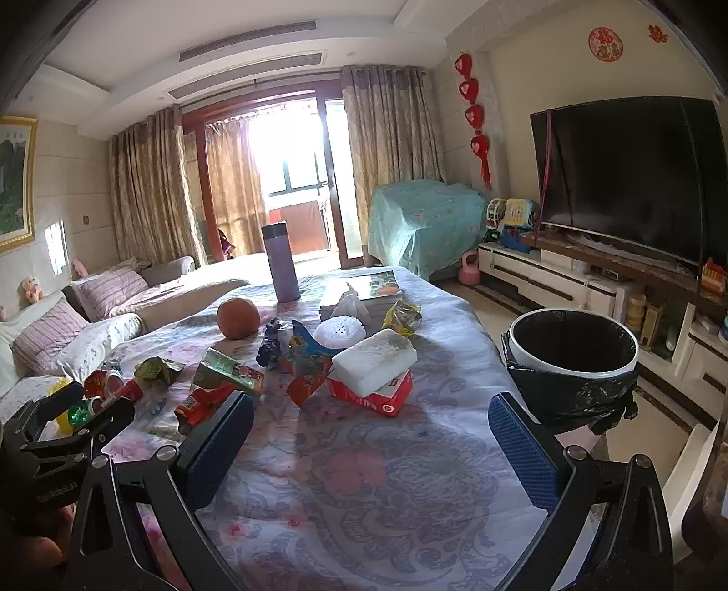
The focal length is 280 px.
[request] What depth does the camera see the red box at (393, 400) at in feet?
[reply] 0.9 feet.
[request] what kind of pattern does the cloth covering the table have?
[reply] it has a floral pattern with swirly, lacy-looking shapes.
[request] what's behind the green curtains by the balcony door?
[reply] the curtains by the balcony door aren't green, they're a beige-brown colour.
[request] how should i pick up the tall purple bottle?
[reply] grip it around the middle and keep it upright
